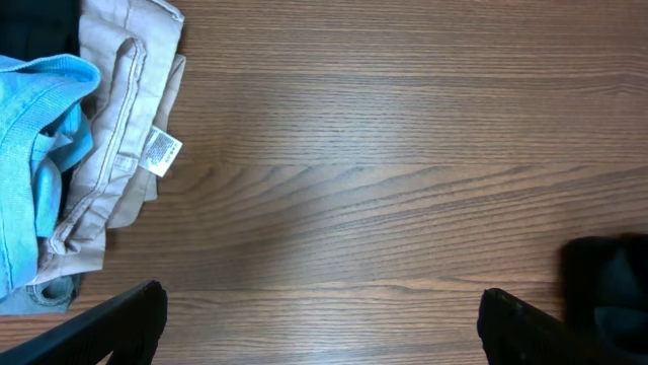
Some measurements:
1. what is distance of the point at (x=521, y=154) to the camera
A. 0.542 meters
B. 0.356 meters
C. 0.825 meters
B.
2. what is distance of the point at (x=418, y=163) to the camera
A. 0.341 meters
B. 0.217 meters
A.
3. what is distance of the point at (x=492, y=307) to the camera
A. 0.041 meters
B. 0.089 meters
B.
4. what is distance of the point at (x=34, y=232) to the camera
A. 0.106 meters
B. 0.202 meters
B.
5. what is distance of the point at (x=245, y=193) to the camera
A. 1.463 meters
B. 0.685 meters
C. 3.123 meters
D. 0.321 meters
D.
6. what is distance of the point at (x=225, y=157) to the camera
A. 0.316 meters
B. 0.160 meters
A.
